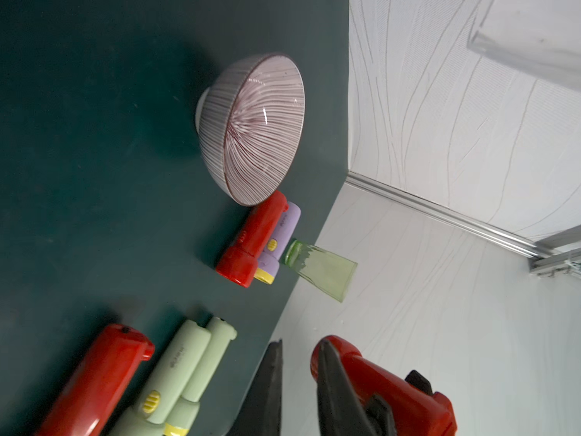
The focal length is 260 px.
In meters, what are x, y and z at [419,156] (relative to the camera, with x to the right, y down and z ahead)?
(0.312, -0.141, 0.609)

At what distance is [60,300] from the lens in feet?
0.569

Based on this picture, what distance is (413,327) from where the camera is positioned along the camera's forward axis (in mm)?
685

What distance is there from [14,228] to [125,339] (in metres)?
0.106

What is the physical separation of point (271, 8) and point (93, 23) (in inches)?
6.38

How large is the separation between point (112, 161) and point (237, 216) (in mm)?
167

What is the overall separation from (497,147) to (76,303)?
63.5 centimetres

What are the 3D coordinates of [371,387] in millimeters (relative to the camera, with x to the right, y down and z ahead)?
(60, 117, 192)

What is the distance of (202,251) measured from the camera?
0.941 feet

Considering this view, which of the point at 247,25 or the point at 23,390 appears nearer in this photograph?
the point at 23,390

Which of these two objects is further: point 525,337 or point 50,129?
point 525,337

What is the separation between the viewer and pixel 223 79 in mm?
169

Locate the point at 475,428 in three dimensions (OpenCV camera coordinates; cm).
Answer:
(42.8, 45.5, 59.2)

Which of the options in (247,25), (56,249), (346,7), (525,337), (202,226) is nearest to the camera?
(56,249)

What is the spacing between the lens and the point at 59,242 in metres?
0.159

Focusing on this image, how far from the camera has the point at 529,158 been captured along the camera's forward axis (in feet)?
1.490

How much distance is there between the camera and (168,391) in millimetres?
273

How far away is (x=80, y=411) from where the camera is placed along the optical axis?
0.617ft

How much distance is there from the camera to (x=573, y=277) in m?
0.645

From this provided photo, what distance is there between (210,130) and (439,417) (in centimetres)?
22.4

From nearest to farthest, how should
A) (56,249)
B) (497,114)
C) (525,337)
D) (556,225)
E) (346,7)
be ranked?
1. (56,249)
2. (346,7)
3. (497,114)
4. (556,225)
5. (525,337)

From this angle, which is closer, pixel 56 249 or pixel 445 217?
pixel 56 249

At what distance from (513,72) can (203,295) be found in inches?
20.13
